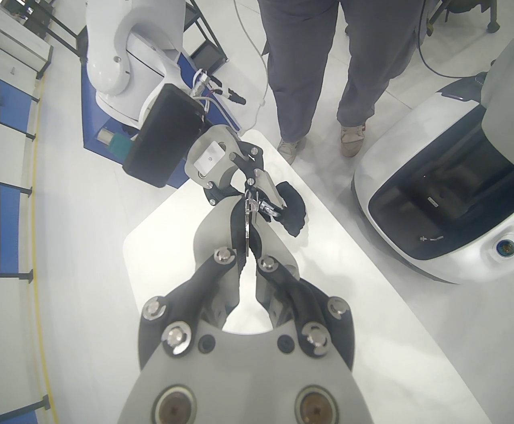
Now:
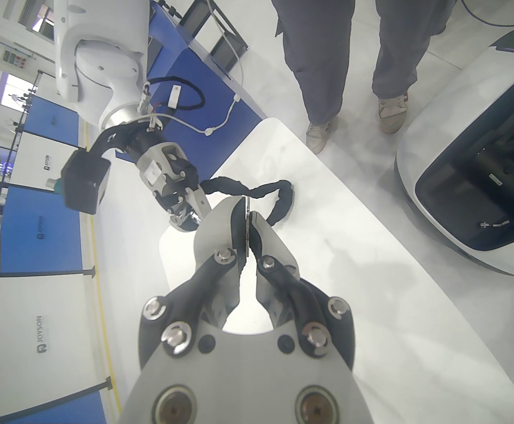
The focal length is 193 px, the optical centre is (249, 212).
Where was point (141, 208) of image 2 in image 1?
[96, 207]
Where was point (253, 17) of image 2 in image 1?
[235, 32]
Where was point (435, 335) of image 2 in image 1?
[388, 326]
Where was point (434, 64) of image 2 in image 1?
[390, 101]
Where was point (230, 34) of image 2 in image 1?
[211, 44]
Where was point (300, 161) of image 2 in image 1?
[278, 172]
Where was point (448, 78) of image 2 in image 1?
[400, 114]
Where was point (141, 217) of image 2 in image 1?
[94, 217]
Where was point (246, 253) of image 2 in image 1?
on the gripper
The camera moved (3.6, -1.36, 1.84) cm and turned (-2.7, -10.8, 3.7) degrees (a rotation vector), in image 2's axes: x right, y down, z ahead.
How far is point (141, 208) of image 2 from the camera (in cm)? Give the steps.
In image 1: (96, 207)
Lens distortion: too large to triangulate
Depth by eye: about 214.1 cm
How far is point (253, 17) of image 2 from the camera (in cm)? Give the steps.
In image 1: (235, 32)
Lens distortion: too large to triangulate
Depth by eye: about 155.4 cm
